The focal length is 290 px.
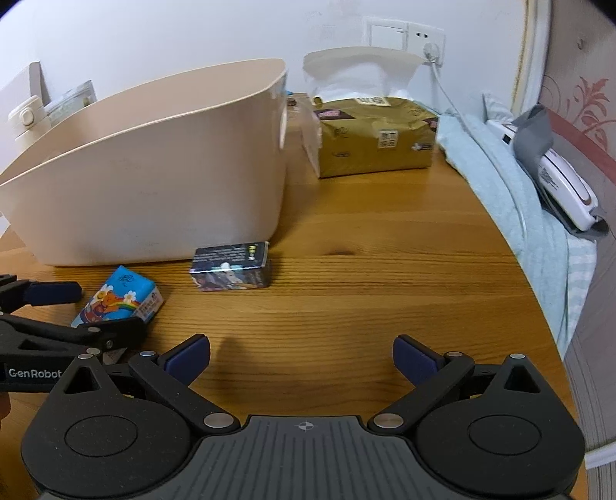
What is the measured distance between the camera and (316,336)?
0.553 feet

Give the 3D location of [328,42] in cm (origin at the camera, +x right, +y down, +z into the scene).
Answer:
(4.4, -44.6, 43.2)

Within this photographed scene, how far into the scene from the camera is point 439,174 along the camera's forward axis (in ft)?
0.938

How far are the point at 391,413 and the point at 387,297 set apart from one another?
130mm

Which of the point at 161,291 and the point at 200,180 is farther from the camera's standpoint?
the point at 161,291

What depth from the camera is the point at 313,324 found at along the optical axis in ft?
0.572

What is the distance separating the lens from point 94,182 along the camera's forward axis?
133mm

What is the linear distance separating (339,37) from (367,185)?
0.402m

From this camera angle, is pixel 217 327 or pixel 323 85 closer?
pixel 217 327

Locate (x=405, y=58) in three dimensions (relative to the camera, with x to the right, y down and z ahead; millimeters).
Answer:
(102, -219, 225)

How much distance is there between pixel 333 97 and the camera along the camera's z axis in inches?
10.10

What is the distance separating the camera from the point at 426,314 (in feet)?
0.571

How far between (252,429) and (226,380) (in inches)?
4.24

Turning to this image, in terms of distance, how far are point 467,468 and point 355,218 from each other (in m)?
0.216

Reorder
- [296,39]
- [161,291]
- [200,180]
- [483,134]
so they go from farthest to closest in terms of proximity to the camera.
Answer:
1. [296,39]
2. [483,134]
3. [161,291]
4. [200,180]

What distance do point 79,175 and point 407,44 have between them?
1.971ft

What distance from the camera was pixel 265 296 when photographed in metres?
0.190

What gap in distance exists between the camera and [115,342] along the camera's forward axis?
137 millimetres

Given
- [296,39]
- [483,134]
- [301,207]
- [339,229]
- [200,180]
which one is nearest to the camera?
[200,180]

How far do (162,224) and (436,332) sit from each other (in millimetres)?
188

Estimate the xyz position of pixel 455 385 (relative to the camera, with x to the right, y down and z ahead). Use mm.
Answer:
(43, 33, 70)

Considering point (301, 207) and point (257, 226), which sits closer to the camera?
point (257, 226)

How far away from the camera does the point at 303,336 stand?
0.554ft
